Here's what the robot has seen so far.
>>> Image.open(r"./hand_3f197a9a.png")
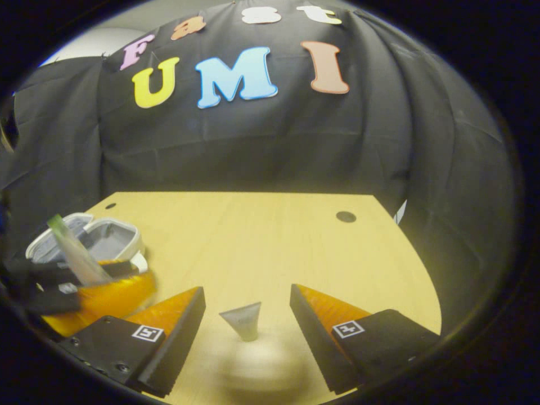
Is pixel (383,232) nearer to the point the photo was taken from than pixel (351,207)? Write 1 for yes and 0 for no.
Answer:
1
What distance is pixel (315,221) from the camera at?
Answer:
about 418 millimetres
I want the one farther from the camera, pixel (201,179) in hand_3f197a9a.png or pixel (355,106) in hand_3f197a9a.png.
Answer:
pixel (201,179) in hand_3f197a9a.png
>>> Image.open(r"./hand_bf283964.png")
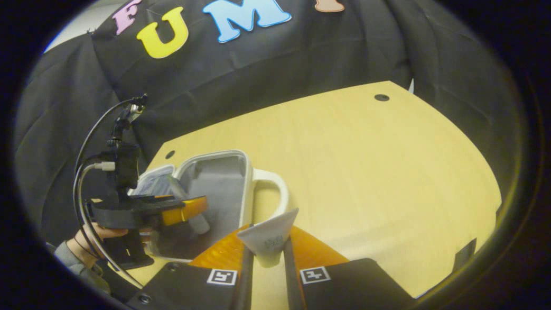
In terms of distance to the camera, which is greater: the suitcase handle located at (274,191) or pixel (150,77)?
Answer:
pixel (150,77)
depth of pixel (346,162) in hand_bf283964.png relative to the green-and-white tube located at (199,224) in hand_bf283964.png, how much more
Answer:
about 80 millimetres
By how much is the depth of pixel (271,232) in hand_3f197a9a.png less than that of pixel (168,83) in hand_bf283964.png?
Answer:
270 millimetres
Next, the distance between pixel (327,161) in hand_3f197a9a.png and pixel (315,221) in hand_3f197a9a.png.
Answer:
about 326 millimetres
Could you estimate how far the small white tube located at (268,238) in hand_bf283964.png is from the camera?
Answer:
about 100 millimetres
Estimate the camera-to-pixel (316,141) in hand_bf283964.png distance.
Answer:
about 419 millimetres
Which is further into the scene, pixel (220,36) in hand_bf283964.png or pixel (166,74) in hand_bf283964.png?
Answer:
pixel (166,74) in hand_bf283964.png
